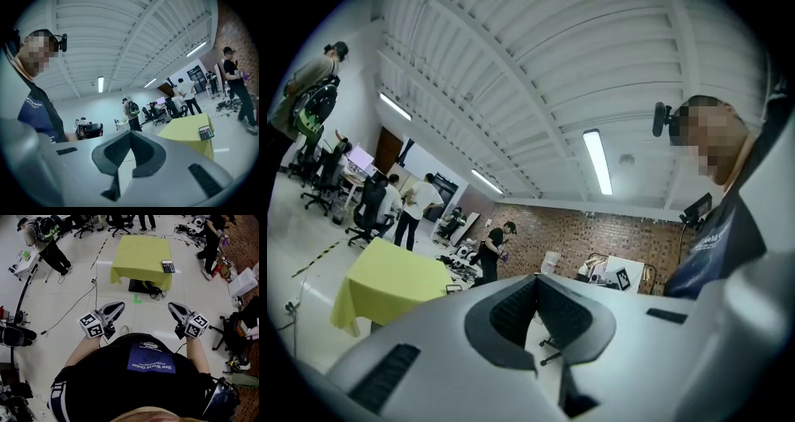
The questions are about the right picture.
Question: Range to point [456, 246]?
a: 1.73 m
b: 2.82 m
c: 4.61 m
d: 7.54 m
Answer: c

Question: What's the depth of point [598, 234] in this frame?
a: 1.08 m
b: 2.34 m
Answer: b

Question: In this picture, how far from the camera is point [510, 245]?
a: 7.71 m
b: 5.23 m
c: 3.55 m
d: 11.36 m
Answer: c

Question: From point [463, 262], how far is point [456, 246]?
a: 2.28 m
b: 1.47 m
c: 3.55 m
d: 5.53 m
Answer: b

